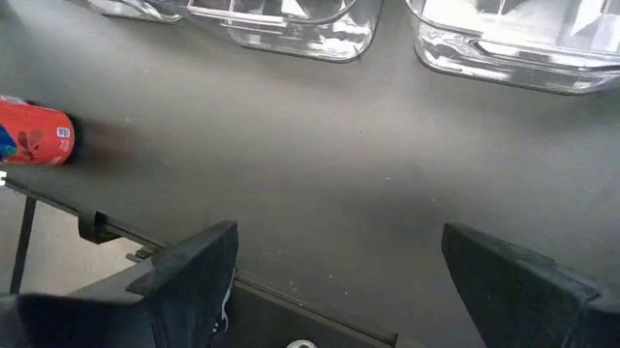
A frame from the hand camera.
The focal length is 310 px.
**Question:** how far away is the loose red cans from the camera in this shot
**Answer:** 32.5 centimetres

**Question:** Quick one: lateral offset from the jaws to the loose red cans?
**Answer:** 30.1 centimetres to the left

